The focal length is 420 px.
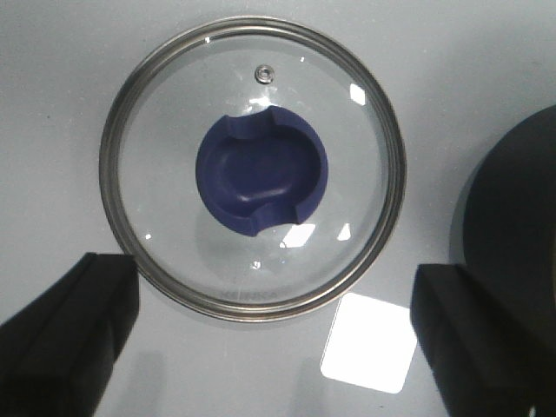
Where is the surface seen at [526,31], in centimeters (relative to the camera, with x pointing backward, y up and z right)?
(-26.4, 9.7, 15.2)

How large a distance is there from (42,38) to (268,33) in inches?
4.91

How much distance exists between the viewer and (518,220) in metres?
0.208

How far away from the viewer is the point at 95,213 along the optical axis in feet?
0.799

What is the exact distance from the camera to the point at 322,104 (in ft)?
0.836

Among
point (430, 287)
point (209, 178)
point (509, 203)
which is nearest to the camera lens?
point (430, 287)

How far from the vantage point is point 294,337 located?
259mm

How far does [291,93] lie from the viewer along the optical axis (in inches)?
9.94

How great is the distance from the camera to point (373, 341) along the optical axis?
264 mm

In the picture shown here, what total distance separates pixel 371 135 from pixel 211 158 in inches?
4.25

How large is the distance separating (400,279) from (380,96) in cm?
11.2

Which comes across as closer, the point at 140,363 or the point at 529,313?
the point at 529,313

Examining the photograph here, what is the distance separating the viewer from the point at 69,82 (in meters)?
0.238

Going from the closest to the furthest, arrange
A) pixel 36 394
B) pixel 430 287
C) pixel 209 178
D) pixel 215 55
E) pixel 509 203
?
pixel 36 394 < pixel 430 287 < pixel 209 178 < pixel 509 203 < pixel 215 55

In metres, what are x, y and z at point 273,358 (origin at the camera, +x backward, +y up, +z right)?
(-0.258, -0.102, -0.003)

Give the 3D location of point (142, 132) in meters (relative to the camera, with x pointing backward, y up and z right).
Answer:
(-0.244, 0.032, -0.078)

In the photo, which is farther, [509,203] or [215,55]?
[215,55]

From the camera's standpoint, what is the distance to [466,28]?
0.259m

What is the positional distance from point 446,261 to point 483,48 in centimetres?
13.2

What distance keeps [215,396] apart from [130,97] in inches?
7.13

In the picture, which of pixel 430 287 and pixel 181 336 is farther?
pixel 181 336

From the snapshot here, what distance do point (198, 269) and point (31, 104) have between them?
0.130 m

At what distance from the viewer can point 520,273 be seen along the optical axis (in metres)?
0.202
